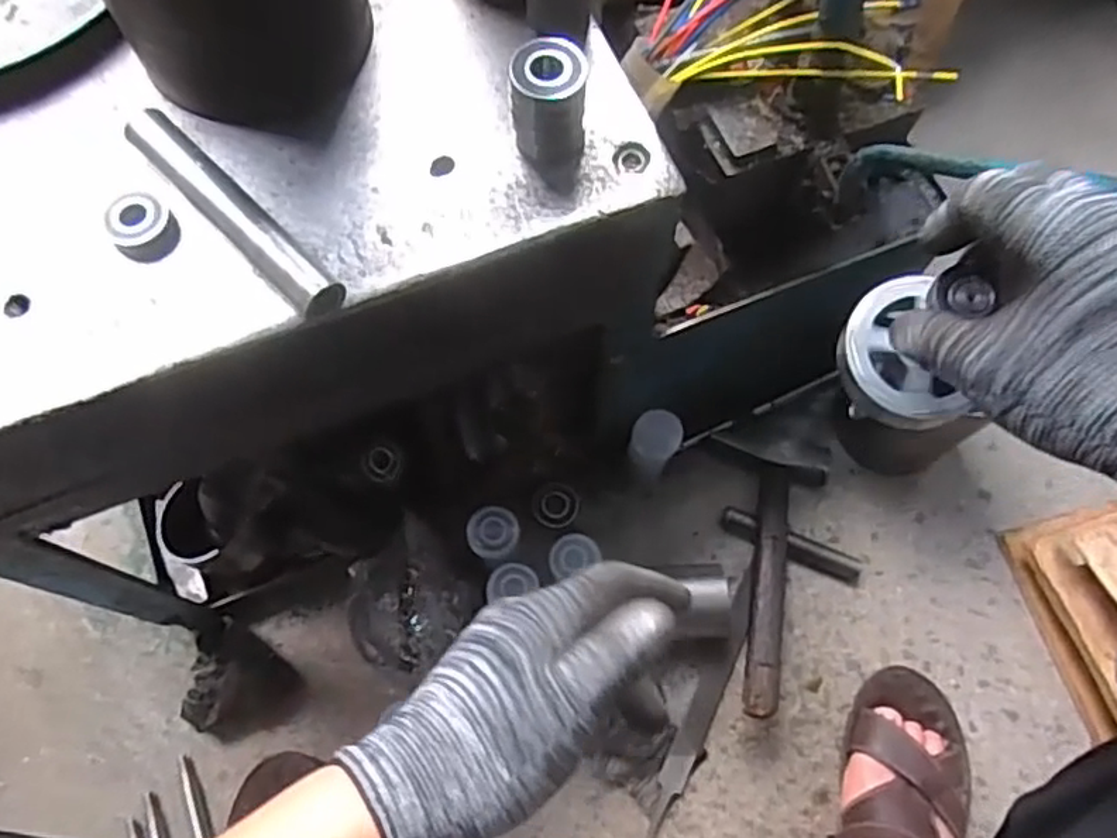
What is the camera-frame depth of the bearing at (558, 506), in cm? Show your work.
Opposite edges: (531, 506), (579, 506)
Physical size parallel to the image plane ~ 4.8 cm
Size in the image = 579 - 531 = 48 px
Focal length ~ 810 px
Depth = focal length * physical size / size in the image = 810 * 4.8 / 48 = 81.0 cm
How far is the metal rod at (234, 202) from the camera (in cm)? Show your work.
Opposite edges: (132, 115), (336, 311)
Physical size parallel to the image plane ~ 14.4 cm
Size in the image = sqrt((336 - 132)**2 + (311 - 115)**2) = 283 px
Depth = focal length * physical size / size in the image = 810 * 14.4 / 283 = 41.2 cm
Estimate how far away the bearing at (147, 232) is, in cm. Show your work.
Opposite edges: (104, 226), (180, 227)
Physical size parallel to the image plane ~ 3.9 cm
Size in the image = sqrt((180 - 104)**2 + (227 - 226)**2) = 76 px
Depth = focal length * physical size / size in the image = 810 * 3.9 / 76 = 41.6 cm
